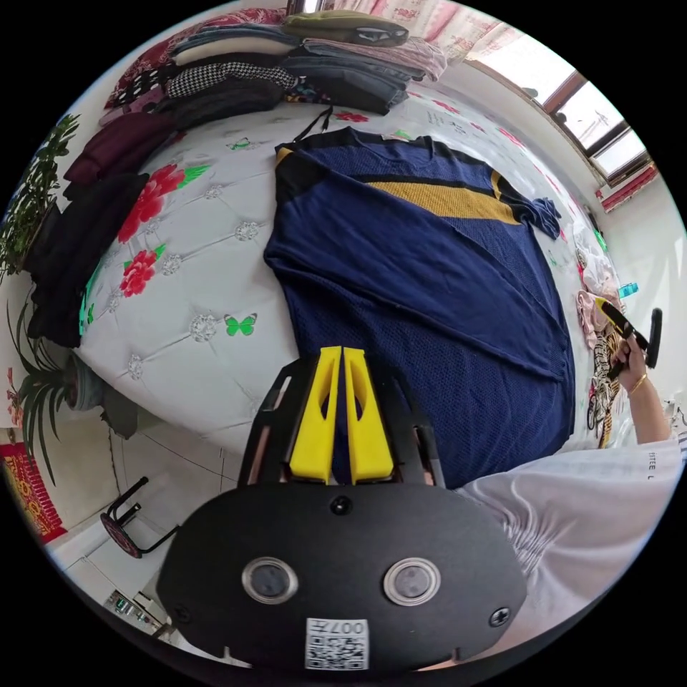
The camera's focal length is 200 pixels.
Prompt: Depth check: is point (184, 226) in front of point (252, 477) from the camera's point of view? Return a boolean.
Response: False

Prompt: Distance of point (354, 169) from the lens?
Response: 9.0 inches

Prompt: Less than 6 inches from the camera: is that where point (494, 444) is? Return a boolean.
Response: False

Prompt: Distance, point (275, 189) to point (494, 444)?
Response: 17.5 inches

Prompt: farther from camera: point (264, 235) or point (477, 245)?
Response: Point (477, 245)

